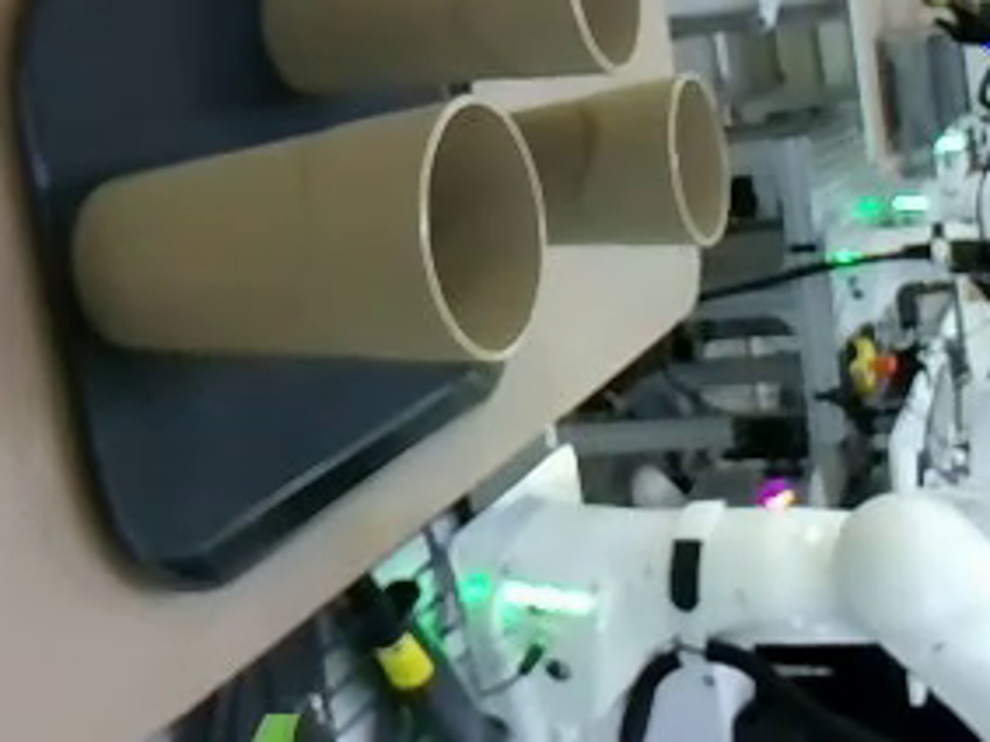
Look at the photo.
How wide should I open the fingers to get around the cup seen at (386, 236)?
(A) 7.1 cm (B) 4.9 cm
(A) 7.1 cm

